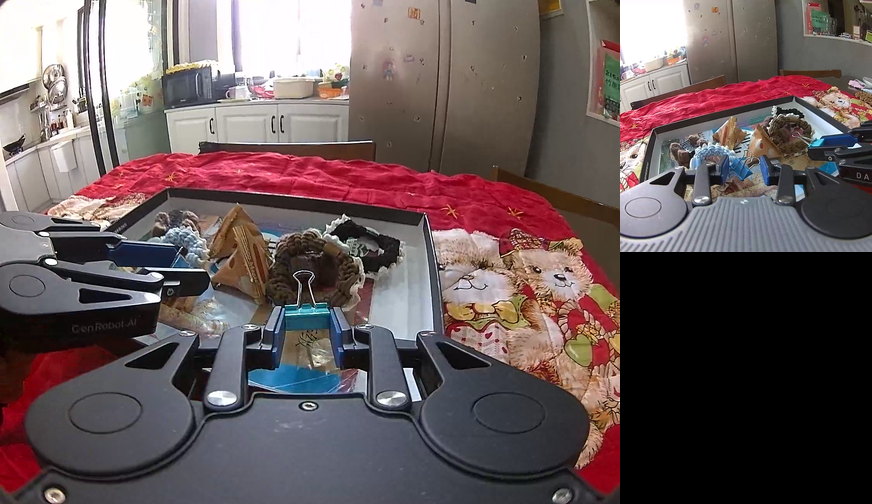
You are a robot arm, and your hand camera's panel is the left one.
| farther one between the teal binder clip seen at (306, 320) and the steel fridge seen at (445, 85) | the steel fridge |
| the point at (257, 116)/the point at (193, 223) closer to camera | the point at (193, 223) |
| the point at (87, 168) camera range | 200.7 centimetres |
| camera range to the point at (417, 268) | 24.0 centimetres |
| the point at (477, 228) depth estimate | 31.5 centimetres |
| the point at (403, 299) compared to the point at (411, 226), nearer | the point at (403, 299) |
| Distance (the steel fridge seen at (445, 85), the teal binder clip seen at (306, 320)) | 129.3 centimetres |
